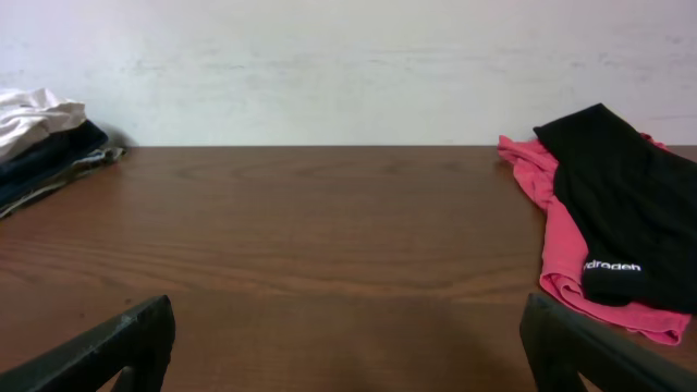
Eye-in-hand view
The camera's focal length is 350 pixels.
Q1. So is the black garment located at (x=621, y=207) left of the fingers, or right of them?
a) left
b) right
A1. b

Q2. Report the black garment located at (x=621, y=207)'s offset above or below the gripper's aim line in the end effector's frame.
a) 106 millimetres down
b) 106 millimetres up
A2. a

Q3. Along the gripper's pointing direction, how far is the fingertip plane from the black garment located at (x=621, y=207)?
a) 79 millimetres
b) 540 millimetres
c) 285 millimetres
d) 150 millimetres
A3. c

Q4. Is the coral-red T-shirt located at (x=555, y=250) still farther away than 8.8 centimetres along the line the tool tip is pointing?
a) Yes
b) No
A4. a

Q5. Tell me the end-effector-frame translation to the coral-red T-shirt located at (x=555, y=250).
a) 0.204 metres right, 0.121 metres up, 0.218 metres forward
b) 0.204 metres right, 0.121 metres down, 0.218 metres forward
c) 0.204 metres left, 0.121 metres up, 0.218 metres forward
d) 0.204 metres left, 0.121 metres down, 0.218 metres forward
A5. b

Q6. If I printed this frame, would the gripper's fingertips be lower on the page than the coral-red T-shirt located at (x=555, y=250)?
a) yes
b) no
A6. a

